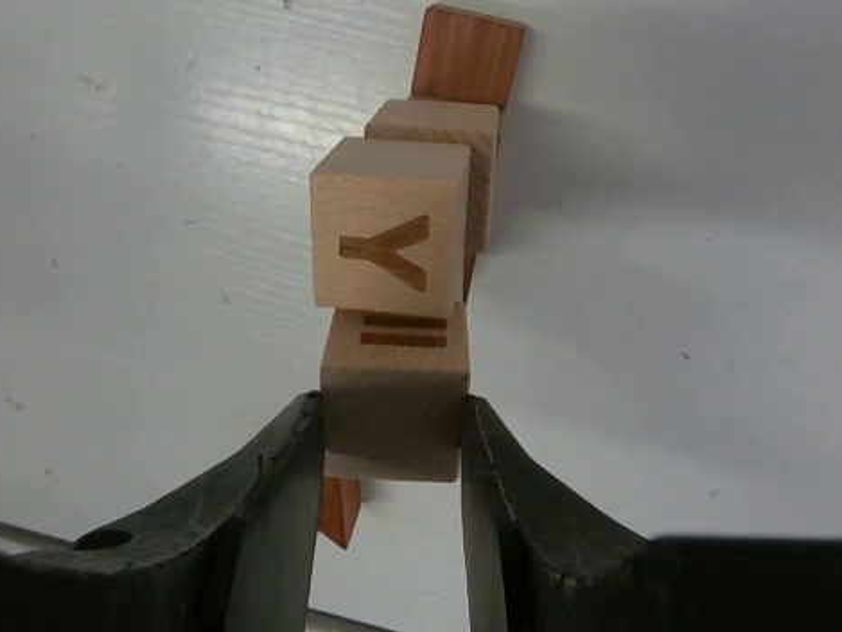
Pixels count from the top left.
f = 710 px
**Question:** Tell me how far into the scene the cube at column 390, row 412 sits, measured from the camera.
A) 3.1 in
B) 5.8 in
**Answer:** B)

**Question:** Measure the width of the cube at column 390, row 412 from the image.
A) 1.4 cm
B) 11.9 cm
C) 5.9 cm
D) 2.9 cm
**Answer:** D)

